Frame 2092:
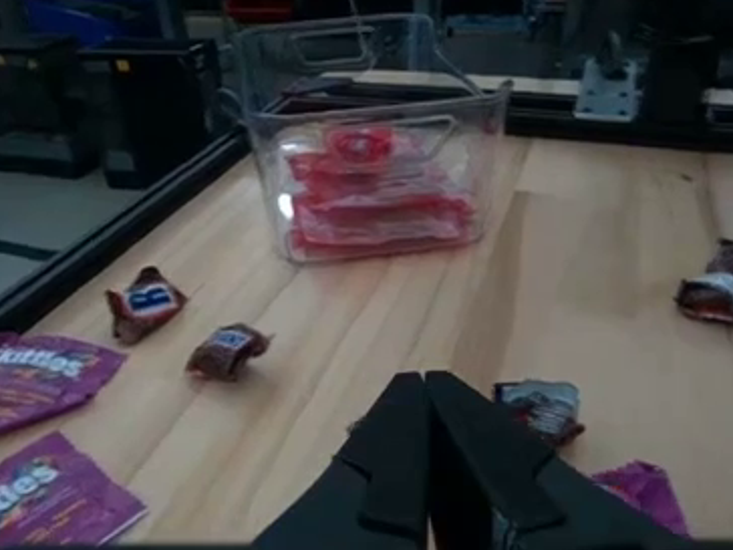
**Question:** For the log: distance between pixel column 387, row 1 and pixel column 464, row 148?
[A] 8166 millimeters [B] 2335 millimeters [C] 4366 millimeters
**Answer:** [B]

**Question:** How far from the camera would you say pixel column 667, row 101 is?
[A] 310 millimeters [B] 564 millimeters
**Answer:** [B]

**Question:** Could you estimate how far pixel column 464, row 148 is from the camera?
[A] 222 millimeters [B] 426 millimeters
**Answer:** [B]

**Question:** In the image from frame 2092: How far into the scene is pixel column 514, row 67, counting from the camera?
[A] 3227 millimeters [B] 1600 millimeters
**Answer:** [A]

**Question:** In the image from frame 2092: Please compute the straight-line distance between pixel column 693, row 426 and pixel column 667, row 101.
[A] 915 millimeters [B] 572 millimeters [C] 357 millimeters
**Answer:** [C]

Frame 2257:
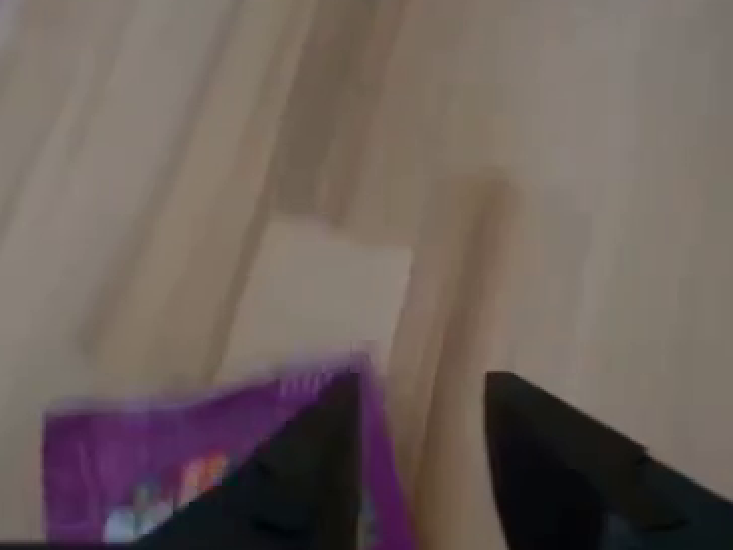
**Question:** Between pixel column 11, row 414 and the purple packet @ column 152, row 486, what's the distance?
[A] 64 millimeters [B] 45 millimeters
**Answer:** [B]

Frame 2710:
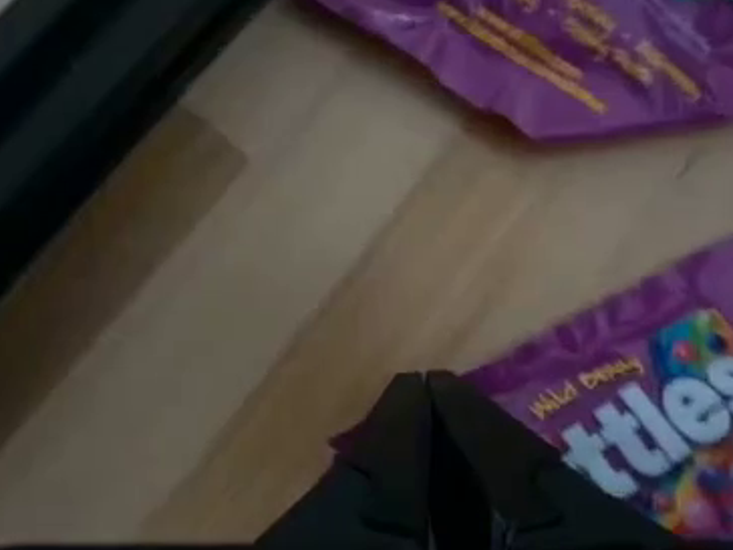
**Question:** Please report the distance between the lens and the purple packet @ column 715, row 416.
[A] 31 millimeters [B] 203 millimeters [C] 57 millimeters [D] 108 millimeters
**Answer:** [D]

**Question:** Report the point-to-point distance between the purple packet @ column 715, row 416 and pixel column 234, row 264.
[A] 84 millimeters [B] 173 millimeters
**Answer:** [A]

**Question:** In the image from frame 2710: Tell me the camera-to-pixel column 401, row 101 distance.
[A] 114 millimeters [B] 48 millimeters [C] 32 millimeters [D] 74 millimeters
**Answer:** [A]

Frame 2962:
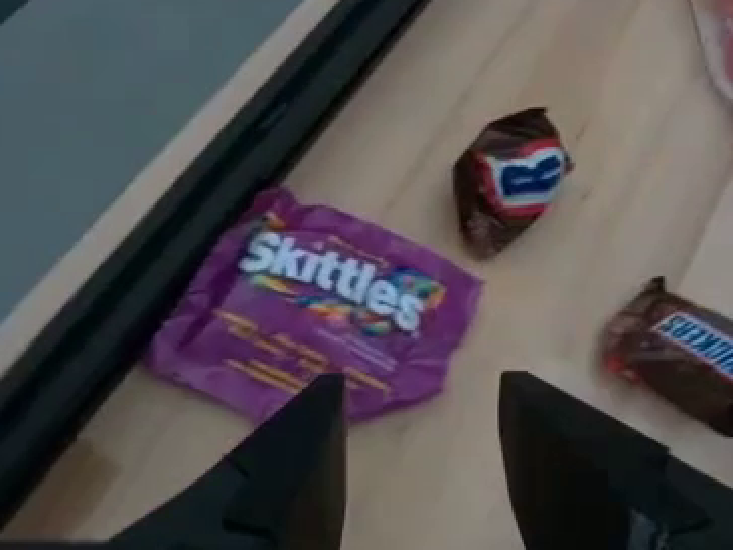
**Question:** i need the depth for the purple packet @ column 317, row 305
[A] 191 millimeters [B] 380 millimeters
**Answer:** [A]

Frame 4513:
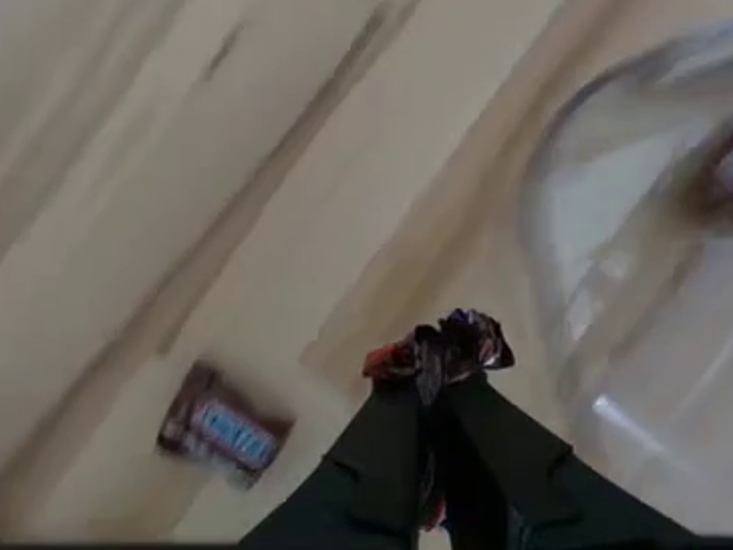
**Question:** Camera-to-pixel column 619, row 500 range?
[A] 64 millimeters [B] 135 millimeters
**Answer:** [A]

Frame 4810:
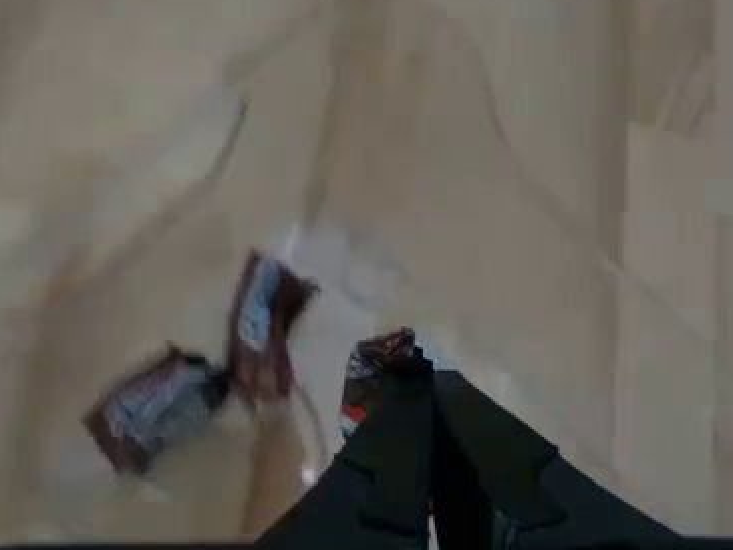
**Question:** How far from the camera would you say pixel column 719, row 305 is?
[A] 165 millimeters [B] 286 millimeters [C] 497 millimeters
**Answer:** [B]

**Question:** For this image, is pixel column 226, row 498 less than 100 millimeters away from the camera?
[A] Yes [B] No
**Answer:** [B]

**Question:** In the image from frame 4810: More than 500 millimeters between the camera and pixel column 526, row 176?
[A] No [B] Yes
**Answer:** [A]

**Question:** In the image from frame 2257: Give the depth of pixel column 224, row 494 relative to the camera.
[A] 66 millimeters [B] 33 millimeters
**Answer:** [A]

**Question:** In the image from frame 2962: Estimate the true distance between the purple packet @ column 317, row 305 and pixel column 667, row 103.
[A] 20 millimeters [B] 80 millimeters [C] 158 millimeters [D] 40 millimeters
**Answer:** [C]

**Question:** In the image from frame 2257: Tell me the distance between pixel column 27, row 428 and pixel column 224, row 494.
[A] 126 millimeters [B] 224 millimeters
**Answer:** [A]

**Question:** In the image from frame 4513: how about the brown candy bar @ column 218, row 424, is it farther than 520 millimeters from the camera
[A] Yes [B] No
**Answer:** [B]

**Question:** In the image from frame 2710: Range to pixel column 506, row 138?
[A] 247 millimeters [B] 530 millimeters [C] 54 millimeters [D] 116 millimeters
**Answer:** [D]

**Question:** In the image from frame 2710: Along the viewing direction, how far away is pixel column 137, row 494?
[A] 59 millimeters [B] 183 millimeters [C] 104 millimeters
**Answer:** [C]

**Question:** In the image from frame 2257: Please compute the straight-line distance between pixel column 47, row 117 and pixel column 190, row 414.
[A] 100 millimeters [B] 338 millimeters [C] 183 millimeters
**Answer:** [A]

